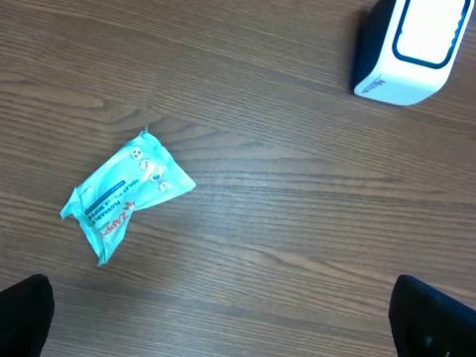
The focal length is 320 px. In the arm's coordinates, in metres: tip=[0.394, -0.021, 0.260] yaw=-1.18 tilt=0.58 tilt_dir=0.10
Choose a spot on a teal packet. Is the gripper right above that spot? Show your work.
Teal packet: at (140, 178)
Where the gripper would land: (169, 233)
Gap right in the picture ~ -0.033 m
Gap up in the picture ~ 0.057 m
Picture right, in the arm's axes = (cos(yaw), sin(yaw)) = (cos(-1.18), sin(-1.18)) = (0.381, -0.925)
Picture up, in the arm's axes = (-sin(yaw), cos(yaw)) = (0.925, 0.381)
Move = gap right * picture right + gap up * picture up = -0.033 * (0.381, -0.925) + 0.057 * (0.925, 0.381) = (0.040, 0.052) m
Target = tip + move = (0.394, -0.021) + (0.040, 0.052) = (0.434, 0.031) m
Distance to move = sqrt(0.040**2 + 0.052**2) = 0.066 m
Lined up (within 0.02 m)? 0.066 >= 0.02, so no
